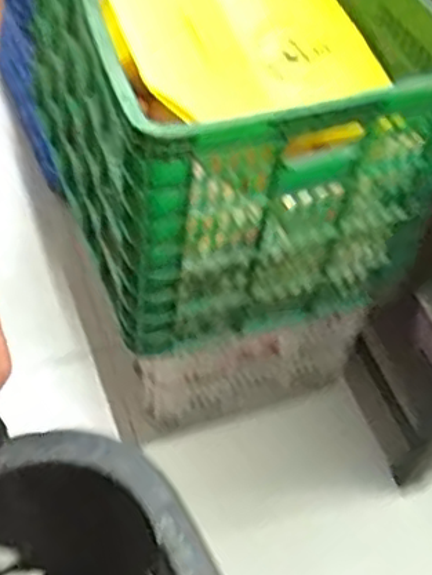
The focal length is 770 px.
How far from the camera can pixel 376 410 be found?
4.329ft

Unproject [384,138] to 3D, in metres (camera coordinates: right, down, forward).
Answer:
(0.189, -0.167, 0.868)

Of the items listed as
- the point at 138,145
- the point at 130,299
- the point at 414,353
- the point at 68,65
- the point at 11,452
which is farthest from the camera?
the point at 414,353

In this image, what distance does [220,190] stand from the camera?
80.8 centimetres

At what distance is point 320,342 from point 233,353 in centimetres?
15.8

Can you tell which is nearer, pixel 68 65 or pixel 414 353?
pixel 68 65

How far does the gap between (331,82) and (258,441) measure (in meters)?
0.698

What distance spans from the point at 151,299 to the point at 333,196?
0.787 ft

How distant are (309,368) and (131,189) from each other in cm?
64.0

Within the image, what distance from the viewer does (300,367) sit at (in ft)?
4.292

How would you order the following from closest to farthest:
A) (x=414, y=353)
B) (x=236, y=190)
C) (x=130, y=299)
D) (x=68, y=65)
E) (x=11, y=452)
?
(x=11, y=452) < (x=236, y=190) < (x=130, y=299) < (x=68, y=65) < (x=414, y=353)

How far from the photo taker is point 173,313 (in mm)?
920

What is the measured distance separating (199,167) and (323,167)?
15.9cm

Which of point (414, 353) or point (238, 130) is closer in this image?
point (238, 130)

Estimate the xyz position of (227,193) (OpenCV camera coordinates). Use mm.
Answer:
(12, -99, 813)

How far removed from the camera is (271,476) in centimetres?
139.1

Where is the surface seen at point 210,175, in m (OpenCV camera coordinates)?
(-0.006, -0.113, 0.782)

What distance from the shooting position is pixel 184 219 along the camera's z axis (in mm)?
796

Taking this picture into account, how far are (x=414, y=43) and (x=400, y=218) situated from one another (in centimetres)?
21.1

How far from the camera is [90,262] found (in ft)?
4.557

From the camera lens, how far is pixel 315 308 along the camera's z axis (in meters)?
1.054

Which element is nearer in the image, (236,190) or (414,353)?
(236,190)

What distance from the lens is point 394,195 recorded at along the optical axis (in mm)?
936
